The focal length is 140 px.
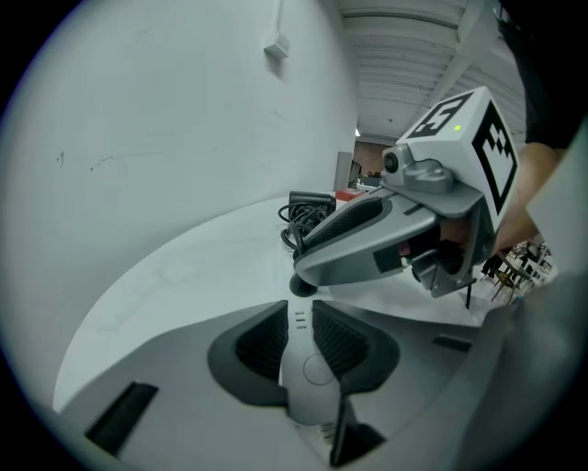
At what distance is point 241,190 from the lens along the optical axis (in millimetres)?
404

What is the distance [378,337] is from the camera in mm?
56

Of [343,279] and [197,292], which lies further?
[197,292]

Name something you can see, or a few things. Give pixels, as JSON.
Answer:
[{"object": "white power strip", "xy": [308, 377]}]

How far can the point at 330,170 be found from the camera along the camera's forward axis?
1085 mm

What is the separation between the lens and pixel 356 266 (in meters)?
0.08

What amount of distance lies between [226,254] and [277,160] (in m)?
0.44

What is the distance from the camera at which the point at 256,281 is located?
17.7 cm

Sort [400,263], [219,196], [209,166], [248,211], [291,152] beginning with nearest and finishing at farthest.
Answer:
1. [400,263]
2. [209,166]
3. [219,196]
4. [248,211]
5. [291,152]

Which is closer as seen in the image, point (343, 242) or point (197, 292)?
point (343, 242)

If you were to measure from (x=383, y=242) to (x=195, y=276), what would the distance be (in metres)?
0.23

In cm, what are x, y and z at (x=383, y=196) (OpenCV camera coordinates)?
(7.7, -3.4, 10.7)

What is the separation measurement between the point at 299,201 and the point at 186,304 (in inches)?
11.37

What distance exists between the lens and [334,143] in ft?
3.32

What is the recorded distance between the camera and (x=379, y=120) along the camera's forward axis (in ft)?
10.20

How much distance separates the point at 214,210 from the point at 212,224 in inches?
2.09

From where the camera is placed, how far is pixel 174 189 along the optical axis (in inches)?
9.17

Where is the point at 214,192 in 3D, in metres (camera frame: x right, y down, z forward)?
(-0.214, -0.113, 0.326)
